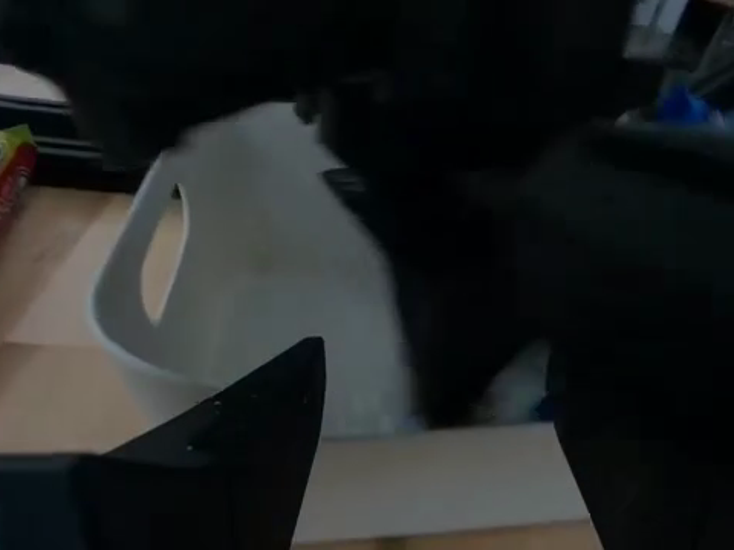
Input: Range to the surface at (42, 182) in centimeters? Format: JSON
Output: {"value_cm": 27.2}
Input: Estimate the distance that separates the surface at (289, 393) and the surface at (282, 115). Measure in centimeters. Format: JSON
Output: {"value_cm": 16.5}
Input: Report the depth value at the white tray seen at (250, 275). Measure in centimeters. Format: JSON
Output: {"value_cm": 23.4}
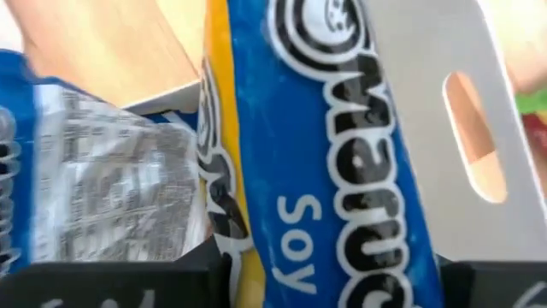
Input: Range to the surface at (425, 144) in centimeters? Format: JSON
Output: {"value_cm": 15.2}
Input: Estimate the distance that separates the surface at (67, 68) and the surface at (435, 115). Measure in centimeters. Format: JSON
Output: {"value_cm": 23.2}
Input: Report the depth value at the surface at (429, 171). Measure in centimeters. Format: JSON
Output: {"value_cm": 15.3}
